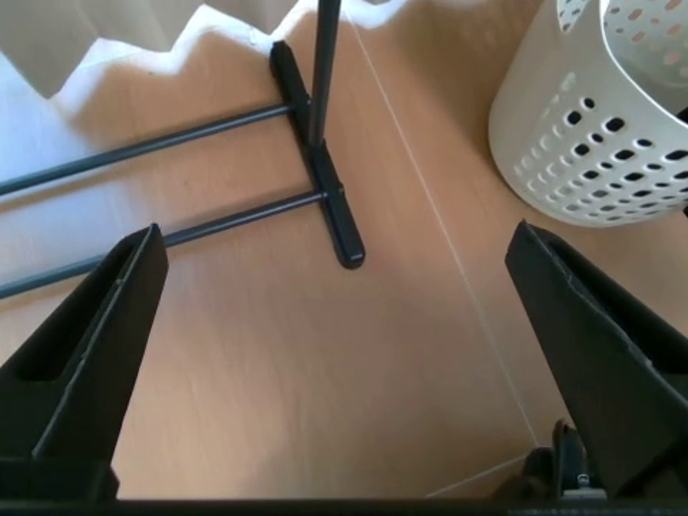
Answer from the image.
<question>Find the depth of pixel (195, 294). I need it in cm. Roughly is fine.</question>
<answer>71 centimeters.</answer>
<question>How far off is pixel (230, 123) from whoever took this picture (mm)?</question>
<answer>766 millimeters.</answer>
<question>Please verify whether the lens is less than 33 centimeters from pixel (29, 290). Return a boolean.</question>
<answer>False</answer>
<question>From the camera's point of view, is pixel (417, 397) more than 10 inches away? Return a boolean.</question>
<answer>True</answer>
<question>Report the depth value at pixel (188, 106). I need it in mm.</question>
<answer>789 millimeters.</answer>
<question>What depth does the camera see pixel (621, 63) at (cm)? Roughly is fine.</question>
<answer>85 centimeters.</answer>
